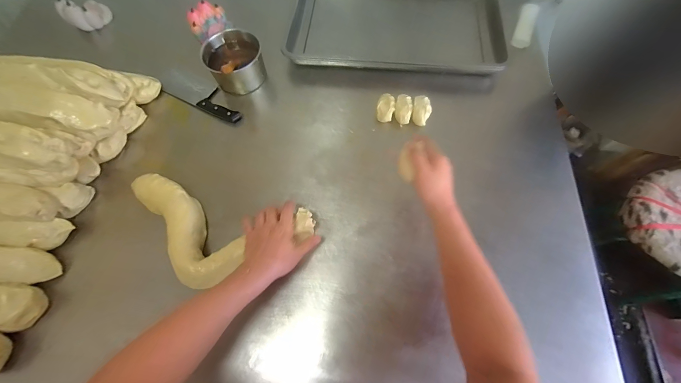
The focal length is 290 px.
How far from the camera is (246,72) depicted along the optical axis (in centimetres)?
76.3

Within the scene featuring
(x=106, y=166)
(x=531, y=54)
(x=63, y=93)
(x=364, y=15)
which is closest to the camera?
(x=63, y=93)

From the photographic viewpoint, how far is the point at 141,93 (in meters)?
0.771

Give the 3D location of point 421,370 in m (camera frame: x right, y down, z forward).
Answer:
(0.150, 0.330, 0.527)

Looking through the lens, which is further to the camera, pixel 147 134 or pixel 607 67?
pixel 607 67

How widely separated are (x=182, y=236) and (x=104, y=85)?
426 millimetres

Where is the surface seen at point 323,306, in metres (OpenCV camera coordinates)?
(-0.034, 0.231, 0.574)

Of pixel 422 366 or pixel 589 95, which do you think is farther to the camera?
pixel 589 95

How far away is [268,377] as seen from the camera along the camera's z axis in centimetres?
51.9

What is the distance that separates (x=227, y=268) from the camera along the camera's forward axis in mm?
551

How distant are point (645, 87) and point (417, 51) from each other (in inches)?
32.15

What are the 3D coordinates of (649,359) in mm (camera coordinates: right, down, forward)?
(1096, 596, 1014)

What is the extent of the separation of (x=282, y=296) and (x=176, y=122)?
1.857ft

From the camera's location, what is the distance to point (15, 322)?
0.520 meters

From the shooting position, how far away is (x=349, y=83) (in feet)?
2.842

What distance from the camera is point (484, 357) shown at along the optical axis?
373mm

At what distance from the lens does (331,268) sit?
0.590 m

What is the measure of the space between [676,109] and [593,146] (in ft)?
0.854

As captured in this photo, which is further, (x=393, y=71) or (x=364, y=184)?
(x=393, y=71)

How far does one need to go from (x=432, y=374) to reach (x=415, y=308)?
113mm

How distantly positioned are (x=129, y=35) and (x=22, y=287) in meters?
0.905

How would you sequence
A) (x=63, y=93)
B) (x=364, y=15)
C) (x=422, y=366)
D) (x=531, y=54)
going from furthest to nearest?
(x=364, y=15), (x=531, y=54), (x=63, y=93), (x=422, y=366)

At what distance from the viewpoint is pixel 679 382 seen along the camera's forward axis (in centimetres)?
104.0
